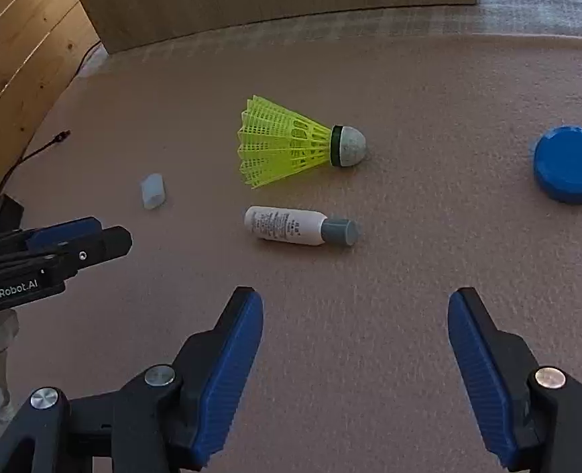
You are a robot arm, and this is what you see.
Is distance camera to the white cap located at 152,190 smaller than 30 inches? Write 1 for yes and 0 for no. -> 1
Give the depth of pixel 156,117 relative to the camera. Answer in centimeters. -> roughly 41.4 centimeters
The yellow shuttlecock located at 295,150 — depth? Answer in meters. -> roughly 0.262 meters
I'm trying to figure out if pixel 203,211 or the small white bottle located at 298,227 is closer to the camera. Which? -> the small white bottle located at 298,227
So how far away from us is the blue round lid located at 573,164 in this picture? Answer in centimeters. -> roughly 19.2 centimeters
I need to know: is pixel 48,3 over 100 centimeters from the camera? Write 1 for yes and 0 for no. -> 0
